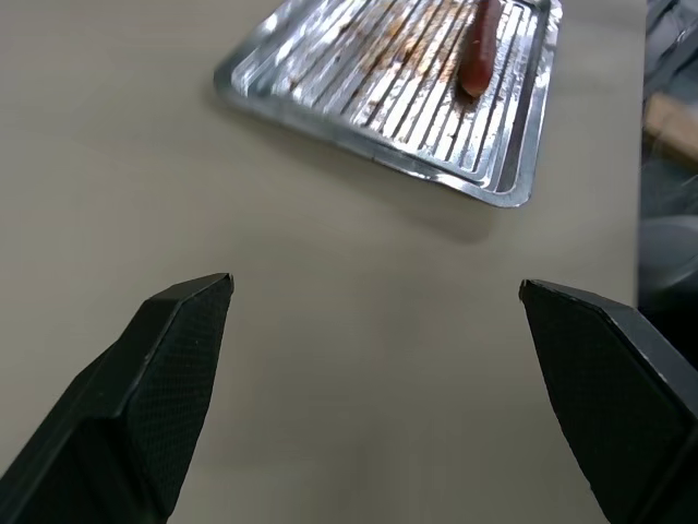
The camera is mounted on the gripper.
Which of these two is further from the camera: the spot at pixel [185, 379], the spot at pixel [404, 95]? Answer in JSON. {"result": "spot at pixel [404, 95]"}
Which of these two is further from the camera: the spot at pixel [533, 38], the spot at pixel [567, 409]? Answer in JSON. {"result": "spot at pixel [533, 38]"}
